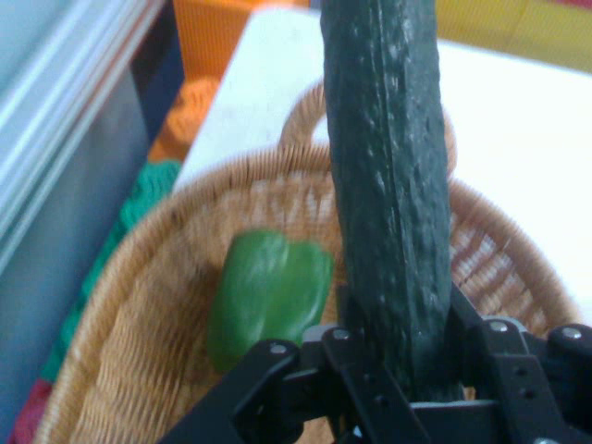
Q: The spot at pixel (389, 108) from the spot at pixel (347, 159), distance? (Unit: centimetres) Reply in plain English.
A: Measured in 3D, the distance from the spot at pixel (389, 108) to the spot at pixel (347, 159) is 1.7 cm.
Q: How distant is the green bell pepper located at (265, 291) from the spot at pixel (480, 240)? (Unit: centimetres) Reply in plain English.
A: The straight-line distance between the spot at pixel (480, 240) and the green bell pepper located at (265, 291) is 14.1 cm.
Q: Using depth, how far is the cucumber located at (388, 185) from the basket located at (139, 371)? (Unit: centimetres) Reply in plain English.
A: The Euclidean distance from the cucumber located at (388, 185) to the basket located at (139, 371) measures 22.5 cm.
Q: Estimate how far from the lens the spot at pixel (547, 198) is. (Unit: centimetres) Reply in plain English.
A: The distance from the camera to the spot at pixel (547, 198) comes out to 45.5 cm.
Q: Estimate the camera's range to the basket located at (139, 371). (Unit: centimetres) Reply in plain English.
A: The distance from the camera to the basket located at (139, 371) comes out to 31.5 cm.
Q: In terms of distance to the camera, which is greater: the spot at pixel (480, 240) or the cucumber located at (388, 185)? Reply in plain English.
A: Given the spot at pixel (480, 240) and the cucumber located at (388, 185), the farther one from the lens is the spot at pixel (480, 240).
